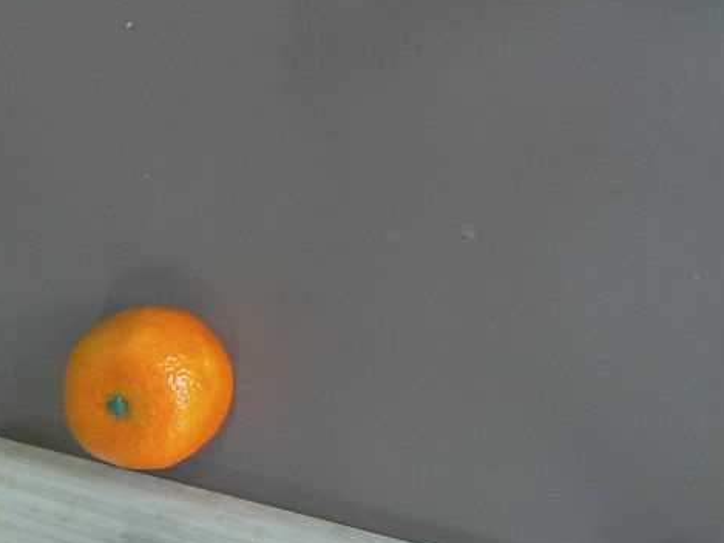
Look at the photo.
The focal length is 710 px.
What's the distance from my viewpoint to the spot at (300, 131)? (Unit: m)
about 0.339m
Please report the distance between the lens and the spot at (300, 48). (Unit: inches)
about 13.1in
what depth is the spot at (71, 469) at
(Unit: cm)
about 37.0cm
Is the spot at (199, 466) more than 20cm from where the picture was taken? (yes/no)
yes
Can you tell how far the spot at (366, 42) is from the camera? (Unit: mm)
about 326mm
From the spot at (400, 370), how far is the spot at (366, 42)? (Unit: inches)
about 6.1in
